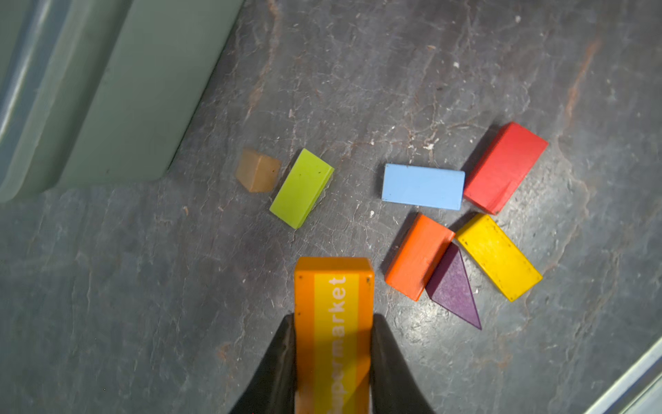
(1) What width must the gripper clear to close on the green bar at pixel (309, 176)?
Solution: 3.2 centimetres
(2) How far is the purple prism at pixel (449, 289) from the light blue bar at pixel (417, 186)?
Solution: 7.5 centimetres
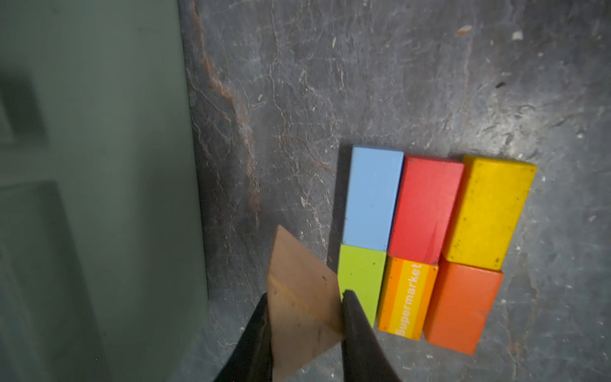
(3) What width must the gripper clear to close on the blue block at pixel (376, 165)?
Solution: 2.9 centimetres
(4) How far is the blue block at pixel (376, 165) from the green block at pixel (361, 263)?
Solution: 6.3 centimetres
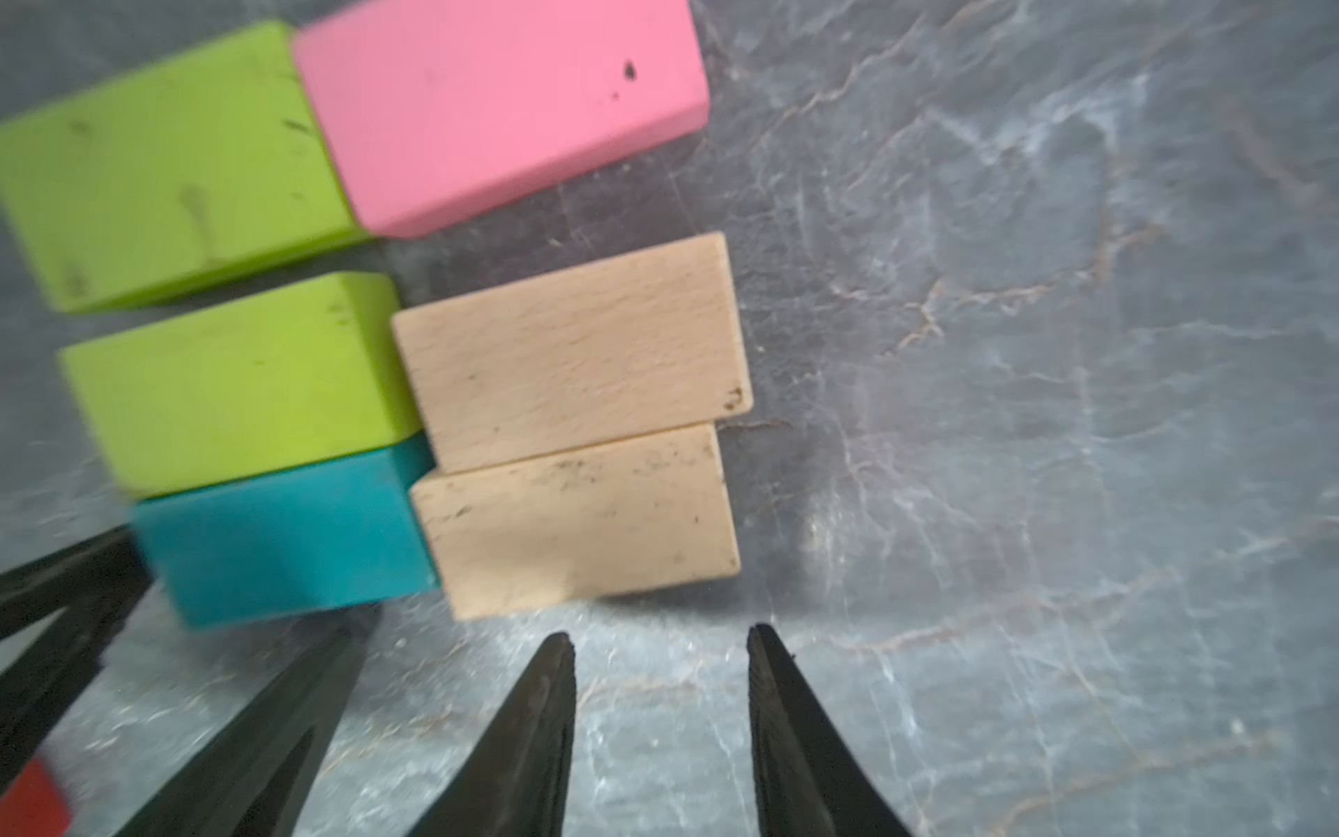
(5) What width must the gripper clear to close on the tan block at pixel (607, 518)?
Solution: 2.9 centimetres
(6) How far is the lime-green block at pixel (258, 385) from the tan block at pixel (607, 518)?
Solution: 7.0 centimetres
